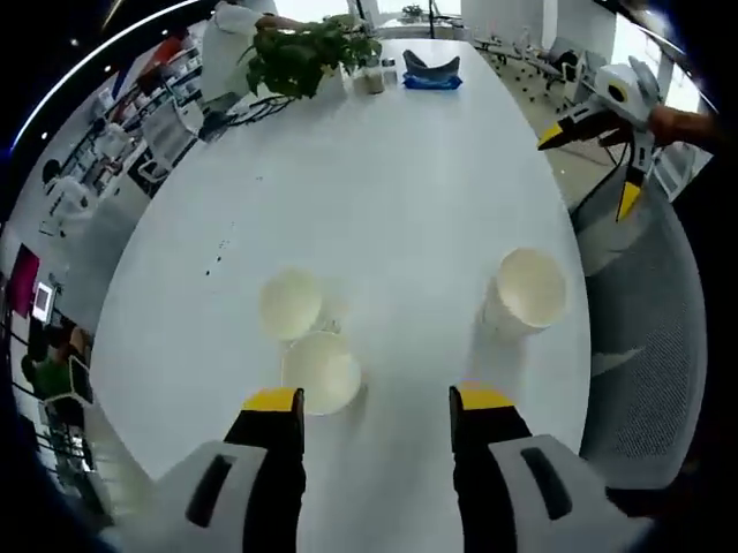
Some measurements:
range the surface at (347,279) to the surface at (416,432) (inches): 8.1
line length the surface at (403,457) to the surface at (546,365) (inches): 7.9
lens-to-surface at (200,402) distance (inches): 10.3
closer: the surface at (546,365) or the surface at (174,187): surface at (546,365)
